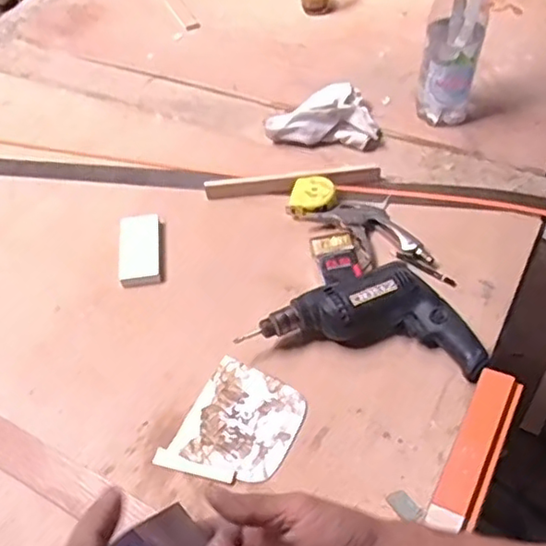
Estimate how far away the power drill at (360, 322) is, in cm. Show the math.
Edges: (267, 316), (487, 364)
Physical size: about 29.1 cm
Size in the image = sqrt((487 - 267)^2 + (364 - 316)^2) = 225 px
Focal length: about 630 px
Depth = focal length * physical size / size in the image = 630 * 29.1 / 225 = 81.5 cm
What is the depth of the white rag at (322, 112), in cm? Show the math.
Edges: (264, 123), (381, 132)
Physical size: about 19.5 cm
Size in the image = sqrt((381 - 264)^2 + (132 - 123)^2) = 117 px
Depth = focal length * physical size / size in the image = 630 * 19.5 / 117 = 105.0 cm
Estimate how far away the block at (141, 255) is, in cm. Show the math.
Edges: (139, 215), (141, 285)
Physical size: about 10.4 cm
Size in the image = sqrt((141 - 139)^2 + (285 - 215)^2) = 70 px
Depth = focal length * physical size / size in the image = 630 * 10.4 / 70 = 93.6 cm
